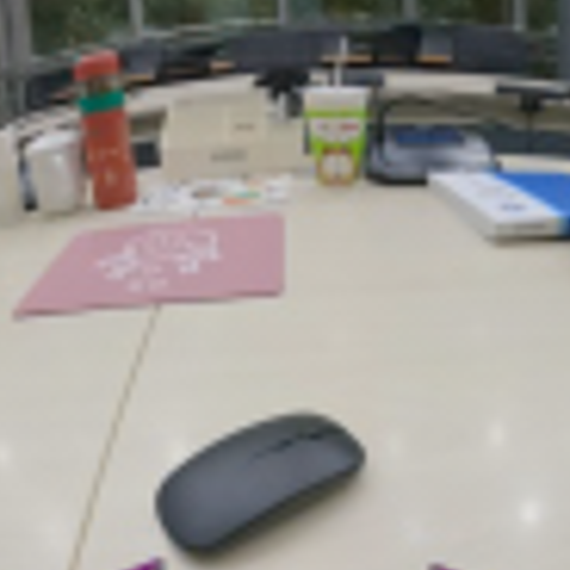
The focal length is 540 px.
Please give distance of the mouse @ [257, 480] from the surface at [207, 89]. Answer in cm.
Approximately 214.7 centimeters
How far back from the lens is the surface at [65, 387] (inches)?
Approximately 14.4 inches
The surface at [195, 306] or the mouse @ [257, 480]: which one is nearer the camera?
The mouse @ [257, 480]
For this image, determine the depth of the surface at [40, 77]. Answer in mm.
Approximately 4044 millimeters
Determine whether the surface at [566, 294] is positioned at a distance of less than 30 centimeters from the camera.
No
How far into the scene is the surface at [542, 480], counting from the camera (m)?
Approximately 0.257 meters
